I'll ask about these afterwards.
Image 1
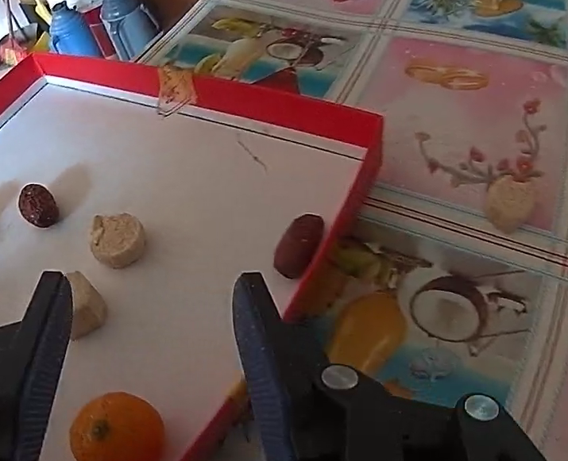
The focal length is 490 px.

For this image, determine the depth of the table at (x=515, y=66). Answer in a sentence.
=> It's about 0.260 m away.
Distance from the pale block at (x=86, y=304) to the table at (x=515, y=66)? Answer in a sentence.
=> I get 0.263 m.
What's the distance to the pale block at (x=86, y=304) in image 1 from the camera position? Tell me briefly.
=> 0.177 m, roughly.
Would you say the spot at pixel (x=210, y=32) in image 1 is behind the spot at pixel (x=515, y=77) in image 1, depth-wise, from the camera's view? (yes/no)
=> yes
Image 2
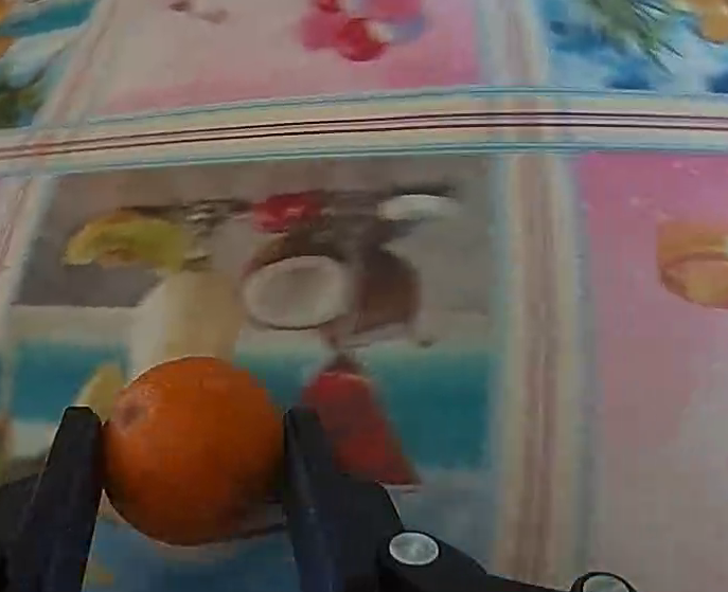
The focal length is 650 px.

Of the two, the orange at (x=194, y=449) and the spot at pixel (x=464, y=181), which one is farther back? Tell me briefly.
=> Looks like the spot at pixel (x=464, y=181).
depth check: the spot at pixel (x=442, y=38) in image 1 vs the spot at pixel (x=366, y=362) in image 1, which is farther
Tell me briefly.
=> Probably the spot at pixel (x=442, y=38) in image 1.
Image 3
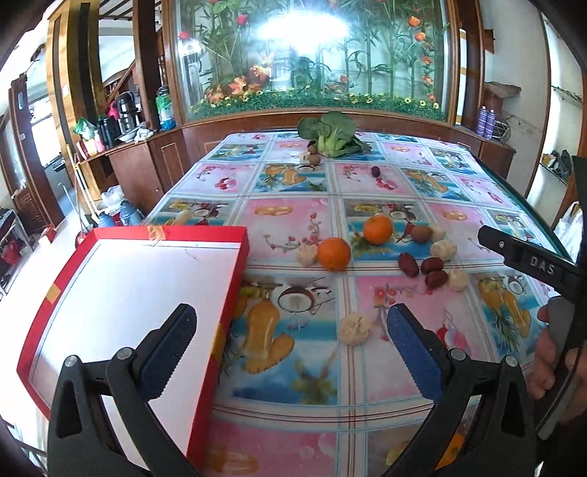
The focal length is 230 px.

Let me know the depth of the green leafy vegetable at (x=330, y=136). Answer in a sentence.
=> It's 0.421 m away.
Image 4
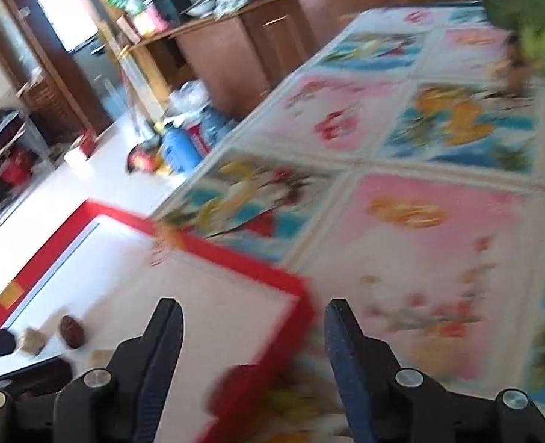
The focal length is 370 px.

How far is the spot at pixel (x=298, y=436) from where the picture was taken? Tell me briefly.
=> Maybe 0.150 m.
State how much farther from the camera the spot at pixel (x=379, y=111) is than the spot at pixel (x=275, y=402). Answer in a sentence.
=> It's 0.149 m deeper.
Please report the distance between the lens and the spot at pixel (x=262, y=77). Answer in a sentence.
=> The camera is 1.381 m from the spot at pixel (x=262, y=77).
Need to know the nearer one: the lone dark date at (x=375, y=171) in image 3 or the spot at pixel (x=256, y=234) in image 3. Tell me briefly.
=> Should be the spot at pixel (x=256, y=234) in image 3.
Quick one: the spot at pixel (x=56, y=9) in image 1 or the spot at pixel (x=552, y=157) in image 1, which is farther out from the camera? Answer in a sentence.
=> The spot at pixel (x=56, y=9) in image 1 is further away.
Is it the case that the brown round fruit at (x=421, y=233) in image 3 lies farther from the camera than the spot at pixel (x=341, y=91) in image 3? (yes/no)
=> no
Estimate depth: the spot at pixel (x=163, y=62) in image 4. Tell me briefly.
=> 1.812 m or so.
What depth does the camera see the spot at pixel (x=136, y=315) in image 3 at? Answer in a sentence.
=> That's 0.168 m.
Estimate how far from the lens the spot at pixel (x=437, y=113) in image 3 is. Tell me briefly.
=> 1.034 m or so.
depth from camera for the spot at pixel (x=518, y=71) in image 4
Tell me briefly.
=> 0.279 m from the camera.
